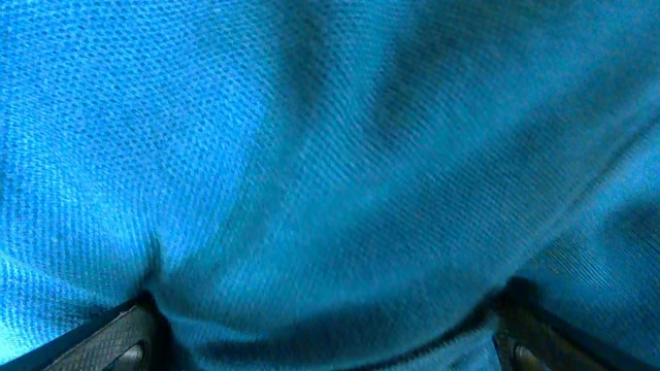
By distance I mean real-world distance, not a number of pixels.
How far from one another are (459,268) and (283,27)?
0.072 m

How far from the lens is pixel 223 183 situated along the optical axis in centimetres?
7.6

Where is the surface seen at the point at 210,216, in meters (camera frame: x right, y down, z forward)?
(-0.028, 0.007, 0.078)

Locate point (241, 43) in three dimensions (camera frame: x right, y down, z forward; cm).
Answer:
(-1.9, -3.0, 6.9)

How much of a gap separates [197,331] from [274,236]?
0.112 ft

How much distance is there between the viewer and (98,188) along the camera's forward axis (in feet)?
0.245

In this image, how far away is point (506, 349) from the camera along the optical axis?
8.7 centimetres

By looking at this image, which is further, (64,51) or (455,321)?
(455,321)

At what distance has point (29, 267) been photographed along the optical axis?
0.074 m

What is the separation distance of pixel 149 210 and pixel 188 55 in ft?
0.117

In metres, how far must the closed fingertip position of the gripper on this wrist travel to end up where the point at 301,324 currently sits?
0.011

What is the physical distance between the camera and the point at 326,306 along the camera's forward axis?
3.42 inches

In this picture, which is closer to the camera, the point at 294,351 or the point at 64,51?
the point at 64,51

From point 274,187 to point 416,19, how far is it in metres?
0.050

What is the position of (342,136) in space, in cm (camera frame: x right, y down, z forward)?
(0.3, -1.1, 7.6)

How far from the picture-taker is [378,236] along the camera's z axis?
0.085m

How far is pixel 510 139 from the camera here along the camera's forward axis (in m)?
0.083

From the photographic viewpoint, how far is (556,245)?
9.3 centimetres

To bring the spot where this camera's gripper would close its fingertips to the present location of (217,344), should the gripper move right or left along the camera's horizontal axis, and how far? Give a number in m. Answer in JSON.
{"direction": "left", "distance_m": 0.029}

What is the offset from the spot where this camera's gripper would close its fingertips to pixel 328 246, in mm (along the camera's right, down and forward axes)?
(0, -19, -11)

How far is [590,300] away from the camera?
0.300 ft

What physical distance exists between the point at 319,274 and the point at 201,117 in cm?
4.7
